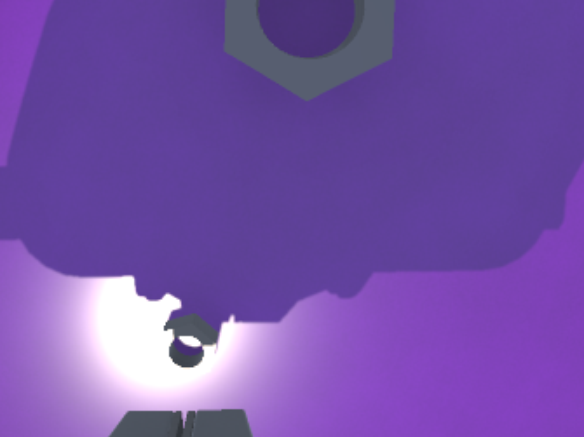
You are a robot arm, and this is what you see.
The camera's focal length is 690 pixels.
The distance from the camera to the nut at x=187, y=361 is 6 in.
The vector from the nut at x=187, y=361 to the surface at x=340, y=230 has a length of 2 in.
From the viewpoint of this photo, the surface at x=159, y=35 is 6 in away.
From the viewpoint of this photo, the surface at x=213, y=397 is 7 in away.
